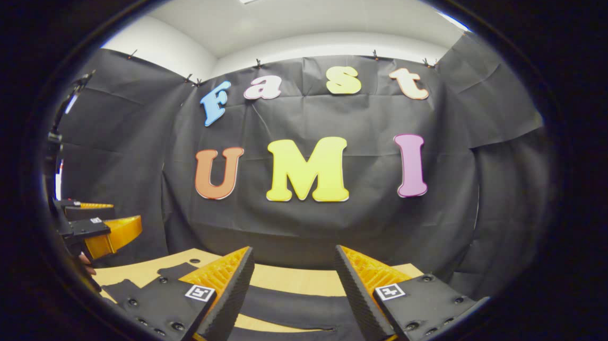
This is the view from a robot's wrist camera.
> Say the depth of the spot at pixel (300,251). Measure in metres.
0.663
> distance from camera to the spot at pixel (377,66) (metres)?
0.771
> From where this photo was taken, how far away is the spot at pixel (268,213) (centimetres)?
70.2
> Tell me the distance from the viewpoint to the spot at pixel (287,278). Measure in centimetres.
55.2
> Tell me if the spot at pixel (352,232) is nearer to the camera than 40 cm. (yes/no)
no
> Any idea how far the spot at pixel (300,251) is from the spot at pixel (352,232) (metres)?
0.248
